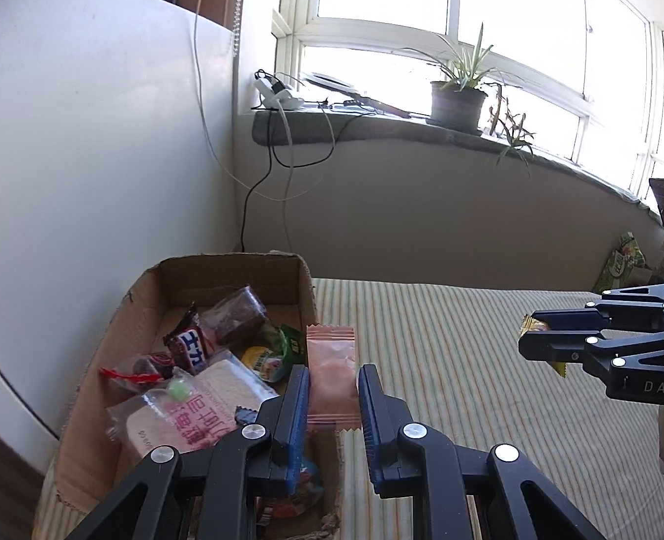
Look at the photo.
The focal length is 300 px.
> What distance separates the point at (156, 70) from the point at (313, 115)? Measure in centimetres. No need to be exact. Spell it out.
thirty-six centimetres
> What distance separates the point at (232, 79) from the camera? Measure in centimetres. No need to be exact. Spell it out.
fifty-four centimetres
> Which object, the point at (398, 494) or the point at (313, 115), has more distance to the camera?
the point at (313, 115)
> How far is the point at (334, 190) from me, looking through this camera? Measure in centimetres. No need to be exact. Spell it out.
sixty-four centimetres
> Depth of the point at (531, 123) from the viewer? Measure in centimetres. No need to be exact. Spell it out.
one hundred twenty centimetres
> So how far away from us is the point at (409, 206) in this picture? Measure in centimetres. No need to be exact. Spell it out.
sixty-six centimetres
